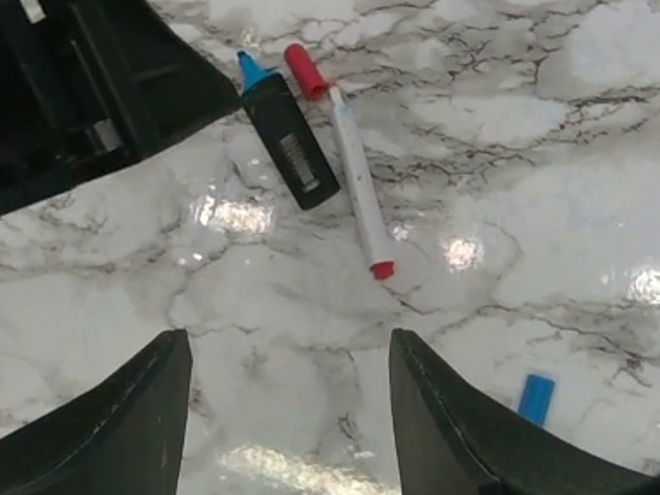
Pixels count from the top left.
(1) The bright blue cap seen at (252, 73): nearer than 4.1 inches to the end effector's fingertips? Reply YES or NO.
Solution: NO
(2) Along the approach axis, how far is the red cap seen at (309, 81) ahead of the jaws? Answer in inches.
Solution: approximately 8.9 inches
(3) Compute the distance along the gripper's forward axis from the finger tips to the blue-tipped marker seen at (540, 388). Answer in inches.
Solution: approximately 2.8 inches
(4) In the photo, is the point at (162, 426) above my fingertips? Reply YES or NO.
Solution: NO
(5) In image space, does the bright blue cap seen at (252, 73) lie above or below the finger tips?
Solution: above
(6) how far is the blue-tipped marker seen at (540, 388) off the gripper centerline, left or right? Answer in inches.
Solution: right by 4.3 inches
